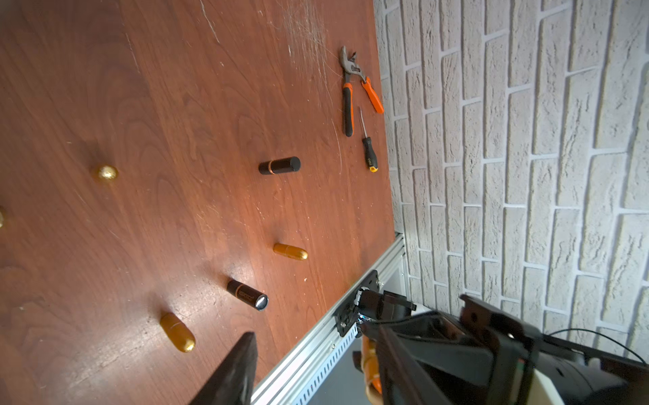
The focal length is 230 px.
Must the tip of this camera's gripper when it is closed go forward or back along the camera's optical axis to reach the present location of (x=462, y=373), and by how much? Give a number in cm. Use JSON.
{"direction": "forward", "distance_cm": 5.6}

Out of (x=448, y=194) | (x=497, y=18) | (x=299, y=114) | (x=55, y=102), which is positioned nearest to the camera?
(x=55, y=102)

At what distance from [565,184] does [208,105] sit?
28.92 inches

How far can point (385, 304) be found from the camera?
534 mm

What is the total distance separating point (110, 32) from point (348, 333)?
655mm

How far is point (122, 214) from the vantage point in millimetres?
249

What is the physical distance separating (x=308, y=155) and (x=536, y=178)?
0.545 metres

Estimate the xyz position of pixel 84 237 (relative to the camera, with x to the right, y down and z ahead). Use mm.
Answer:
(-236, 27, 228)

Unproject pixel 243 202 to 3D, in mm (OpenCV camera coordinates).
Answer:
(-118, -8, 354)

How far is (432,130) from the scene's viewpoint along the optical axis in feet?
2.151

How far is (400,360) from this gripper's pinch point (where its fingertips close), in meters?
0.035

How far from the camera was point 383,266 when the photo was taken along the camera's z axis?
70.8 cm

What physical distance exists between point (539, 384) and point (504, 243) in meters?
0.601

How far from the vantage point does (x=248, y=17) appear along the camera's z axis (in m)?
0.346

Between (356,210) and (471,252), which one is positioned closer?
(356,210)

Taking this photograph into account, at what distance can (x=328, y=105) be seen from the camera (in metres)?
0.488

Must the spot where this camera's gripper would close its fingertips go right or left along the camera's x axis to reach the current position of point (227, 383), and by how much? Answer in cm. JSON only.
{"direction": "left", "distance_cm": 2.5}

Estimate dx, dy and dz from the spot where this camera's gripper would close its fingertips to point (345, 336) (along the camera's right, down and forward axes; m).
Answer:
(0.066, 0.252, 0.479)

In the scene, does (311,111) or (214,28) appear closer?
(214,28)

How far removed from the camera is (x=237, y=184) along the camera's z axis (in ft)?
1.135

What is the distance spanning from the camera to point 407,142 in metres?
0.712

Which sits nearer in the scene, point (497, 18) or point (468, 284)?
point (497, 18)

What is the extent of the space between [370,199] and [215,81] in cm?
45.6

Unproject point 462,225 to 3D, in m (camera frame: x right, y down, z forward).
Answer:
(0.427, 0.050, 0.680)

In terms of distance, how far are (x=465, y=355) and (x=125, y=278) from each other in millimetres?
331

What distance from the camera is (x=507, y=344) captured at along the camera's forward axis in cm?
15.3

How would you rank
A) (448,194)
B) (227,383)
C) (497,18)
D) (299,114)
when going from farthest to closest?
(448,194) → (497,18) → (299,114) → (227,383)
